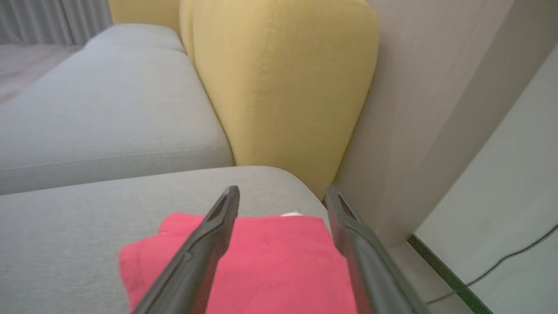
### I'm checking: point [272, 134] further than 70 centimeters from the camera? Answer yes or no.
no

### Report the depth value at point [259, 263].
19.9 centimeters

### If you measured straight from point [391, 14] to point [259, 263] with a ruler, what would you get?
55.3 centimeters

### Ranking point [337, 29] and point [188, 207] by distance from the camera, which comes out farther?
point [337, 29]

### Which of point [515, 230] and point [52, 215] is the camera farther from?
point [515, 230]

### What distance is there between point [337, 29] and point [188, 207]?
40.2 centimeters

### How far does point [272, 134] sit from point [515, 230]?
64.0 centimeters

